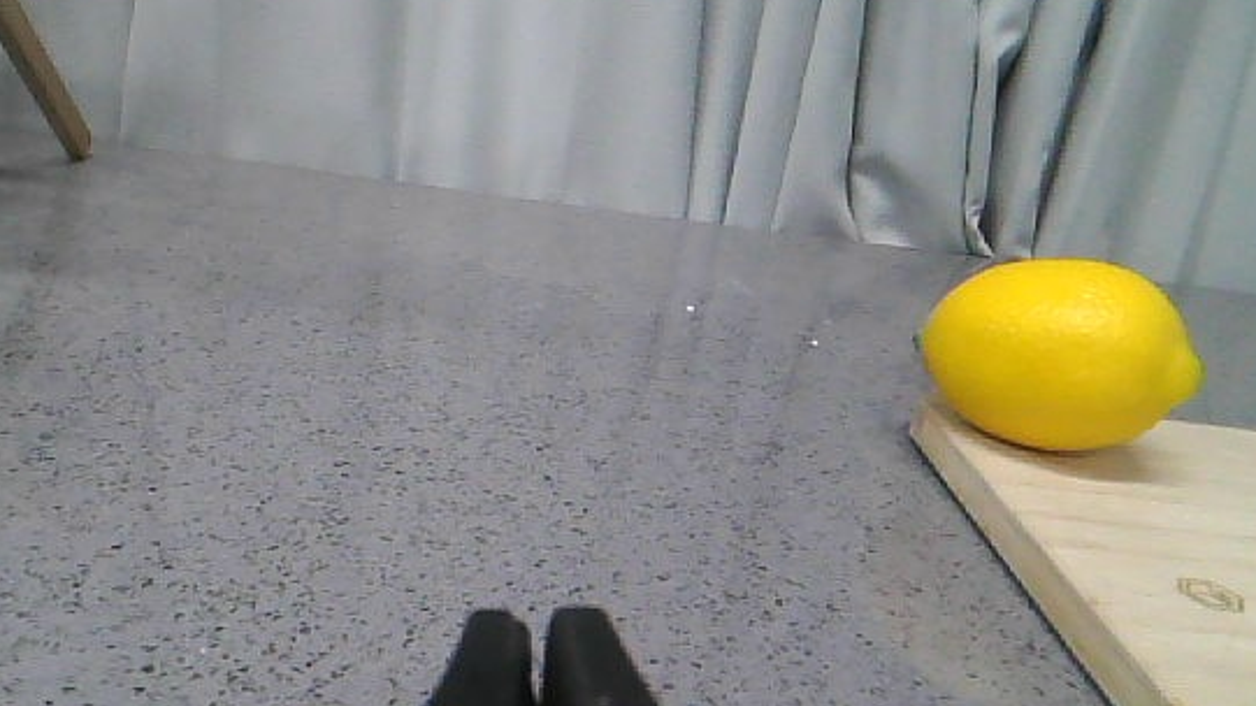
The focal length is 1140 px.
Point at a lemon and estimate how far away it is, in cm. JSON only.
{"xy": [1052, 351], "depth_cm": 37.8}
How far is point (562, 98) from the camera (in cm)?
75.7
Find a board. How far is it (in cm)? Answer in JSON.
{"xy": [1145, 544], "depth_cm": 34.9}
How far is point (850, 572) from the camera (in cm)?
34.7
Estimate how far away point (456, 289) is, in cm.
56.6
